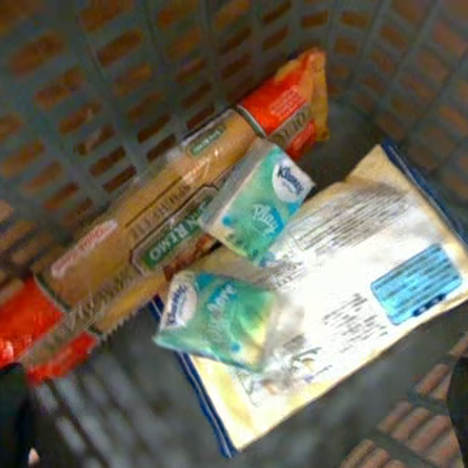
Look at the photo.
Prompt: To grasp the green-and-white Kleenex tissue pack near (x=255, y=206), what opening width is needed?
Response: 0.050 meters

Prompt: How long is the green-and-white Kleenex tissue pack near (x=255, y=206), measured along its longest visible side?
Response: 0.074 meters

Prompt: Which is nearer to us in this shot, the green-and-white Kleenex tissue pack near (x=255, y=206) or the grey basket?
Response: The grey basket

